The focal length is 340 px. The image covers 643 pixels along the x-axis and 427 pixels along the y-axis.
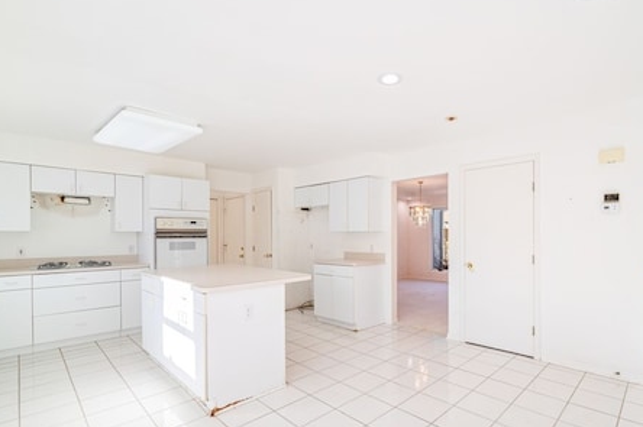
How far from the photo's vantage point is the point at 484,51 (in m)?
2.06

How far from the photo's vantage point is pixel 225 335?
8.75 ft

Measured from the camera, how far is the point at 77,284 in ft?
14.6

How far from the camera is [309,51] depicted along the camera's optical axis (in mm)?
2239

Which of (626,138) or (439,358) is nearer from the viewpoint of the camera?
(626,138)

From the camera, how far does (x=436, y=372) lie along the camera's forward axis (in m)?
2.96

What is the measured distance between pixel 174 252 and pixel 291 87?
3.25 m

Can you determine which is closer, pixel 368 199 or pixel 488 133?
pixel 488 133

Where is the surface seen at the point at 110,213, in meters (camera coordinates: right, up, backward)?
(-2.79, -0.04, -5.24)

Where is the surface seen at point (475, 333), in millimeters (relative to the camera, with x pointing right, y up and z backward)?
(1845, -1424, -3660)

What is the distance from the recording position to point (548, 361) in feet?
9.82

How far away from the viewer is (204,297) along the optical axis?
8.59 feet

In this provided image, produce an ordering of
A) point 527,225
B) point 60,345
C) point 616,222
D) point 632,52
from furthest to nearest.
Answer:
point 60,345, point 527,225, point 616,222, point 632,52

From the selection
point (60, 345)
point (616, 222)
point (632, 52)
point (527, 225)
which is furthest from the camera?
point (60, 345)

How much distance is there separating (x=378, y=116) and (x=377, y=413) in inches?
103

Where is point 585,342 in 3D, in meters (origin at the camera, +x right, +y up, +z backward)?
(2.51, -1.22, -2.75)

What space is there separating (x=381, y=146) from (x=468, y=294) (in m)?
2.18

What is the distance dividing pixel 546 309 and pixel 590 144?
1.65m

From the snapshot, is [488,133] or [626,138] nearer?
[626,138]

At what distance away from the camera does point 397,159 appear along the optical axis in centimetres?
478

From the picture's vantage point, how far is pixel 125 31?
2.19m

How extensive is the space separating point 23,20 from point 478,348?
4.43 metres

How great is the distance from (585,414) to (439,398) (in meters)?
1.04
